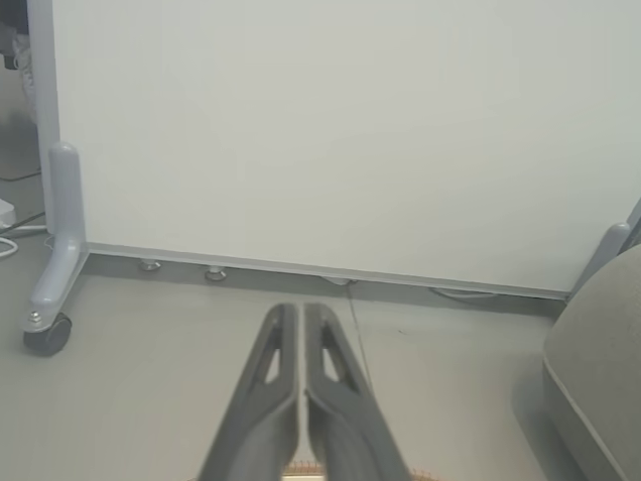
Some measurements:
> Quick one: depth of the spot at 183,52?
0.609 meters, roughly.
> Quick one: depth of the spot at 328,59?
0.641 meters, roughly.
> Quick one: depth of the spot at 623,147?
0.791 meters, roughly.
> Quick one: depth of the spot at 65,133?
0.645 meters, roughly.
